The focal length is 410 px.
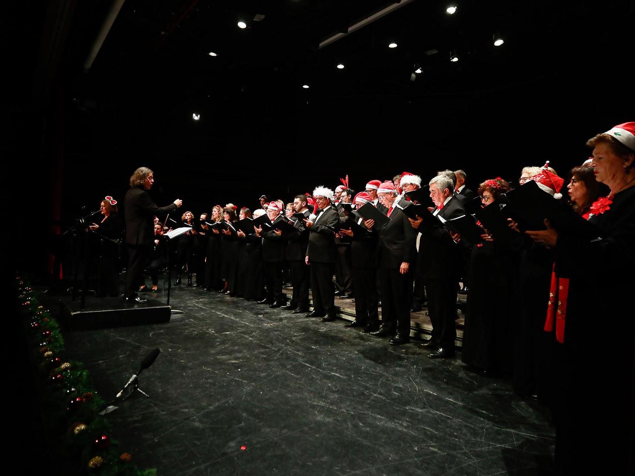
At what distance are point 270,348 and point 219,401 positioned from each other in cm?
141

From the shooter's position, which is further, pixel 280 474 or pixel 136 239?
pixel 136 239

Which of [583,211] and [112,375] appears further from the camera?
[112,375]

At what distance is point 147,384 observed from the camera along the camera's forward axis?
10.7 ft

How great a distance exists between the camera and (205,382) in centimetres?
333

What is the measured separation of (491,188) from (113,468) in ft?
11.1

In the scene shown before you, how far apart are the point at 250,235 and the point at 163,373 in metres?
4.09

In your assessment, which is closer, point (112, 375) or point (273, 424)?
point (273, 424)

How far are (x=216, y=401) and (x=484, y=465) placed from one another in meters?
1.77

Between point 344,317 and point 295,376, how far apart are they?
102 inches

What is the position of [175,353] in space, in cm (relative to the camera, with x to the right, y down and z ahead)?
(-142, 116, 412)

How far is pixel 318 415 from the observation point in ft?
9.02

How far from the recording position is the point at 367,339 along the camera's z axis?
4.77 meters

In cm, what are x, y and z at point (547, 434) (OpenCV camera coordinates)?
(141, 121, 256)

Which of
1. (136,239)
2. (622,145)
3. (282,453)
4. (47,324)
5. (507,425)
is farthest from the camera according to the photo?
(136,239)

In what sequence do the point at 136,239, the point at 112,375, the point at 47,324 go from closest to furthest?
the point at 112,375 < the point at 47,324 < the point at 136,239

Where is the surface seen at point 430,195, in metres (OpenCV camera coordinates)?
(1.25, -0.48, 4.49)

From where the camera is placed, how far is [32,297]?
5.43m

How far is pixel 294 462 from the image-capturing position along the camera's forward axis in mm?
2169

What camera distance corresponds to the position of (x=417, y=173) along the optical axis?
1193cm

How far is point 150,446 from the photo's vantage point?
7.54ft

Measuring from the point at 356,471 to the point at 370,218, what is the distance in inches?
118

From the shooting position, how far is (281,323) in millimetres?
5575
